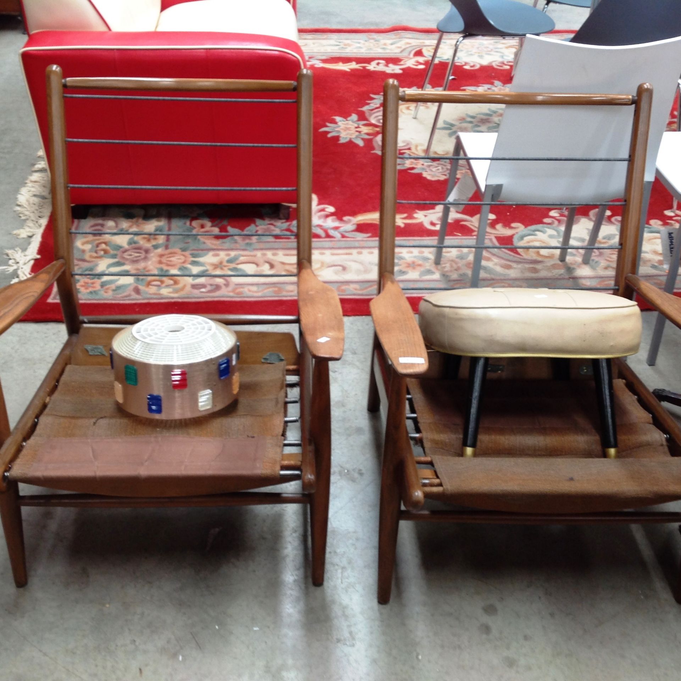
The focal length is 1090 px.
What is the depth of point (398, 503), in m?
2.057
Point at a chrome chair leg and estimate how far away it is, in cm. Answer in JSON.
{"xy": [447, 198], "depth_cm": 323.0}
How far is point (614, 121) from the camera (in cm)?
256.5
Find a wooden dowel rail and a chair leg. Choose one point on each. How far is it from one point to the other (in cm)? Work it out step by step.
Wooden dowel rail: at (162, 500), depth ≈ 202.0 cm
Chair leg: at (390, 485), depth ≈ 204.4 cm
Offset across the image ≈ 42.5 cm
Depth offset = 204.4 − 202.0 = 2.4 cm
Distance = √(offset across the image² + depth offset²) = √(42.5² + 2.4²) = 42.6 cm
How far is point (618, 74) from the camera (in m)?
2.557
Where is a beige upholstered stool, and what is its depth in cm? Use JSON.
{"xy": [531, 336], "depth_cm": 208.1}
